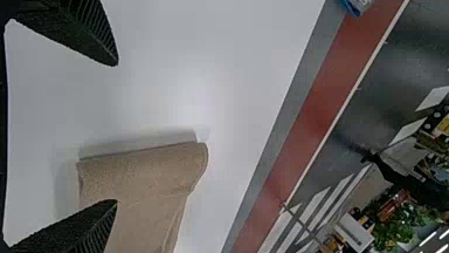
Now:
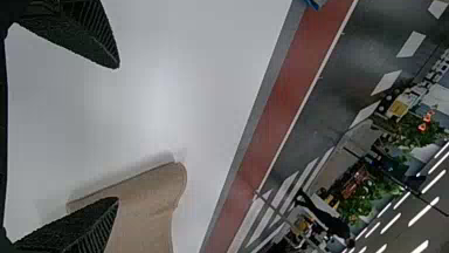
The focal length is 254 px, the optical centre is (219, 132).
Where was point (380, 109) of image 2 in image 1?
[426, 127]
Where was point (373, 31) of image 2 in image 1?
[421, 41]
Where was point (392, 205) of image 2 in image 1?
[437, 234]
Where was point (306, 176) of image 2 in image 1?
[339, 193]
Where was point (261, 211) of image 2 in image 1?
[288, 225]
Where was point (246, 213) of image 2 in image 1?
[271, 226]
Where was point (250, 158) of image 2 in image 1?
[279, 169]
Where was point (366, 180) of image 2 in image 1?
[407, 204]
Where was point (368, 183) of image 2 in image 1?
[410, 207]
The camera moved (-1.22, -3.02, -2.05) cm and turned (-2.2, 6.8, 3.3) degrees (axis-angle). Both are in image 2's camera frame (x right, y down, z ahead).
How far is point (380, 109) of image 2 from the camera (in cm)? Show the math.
In image 1: (426, 127)
Lens distortion: small
Corrected for the turn = (426, 127) rotated by (2.2, -6.8, -3.3) degrees = (380, 108)
Parallax in y = 108 - 109 = -1 px, too small to triangulate
Depth ~ 761.2 cm
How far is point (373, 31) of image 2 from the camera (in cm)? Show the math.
In image 1: (421, 41)
Lens distortion: small
Corrected for the turn = (421, 41) rotated by (2.2, -6.8, -3.3) degrees = (373, 28)
Parallax in y = 28 - 31 = -3 px, too small to triangulate
Depth ~ 336.1 cm
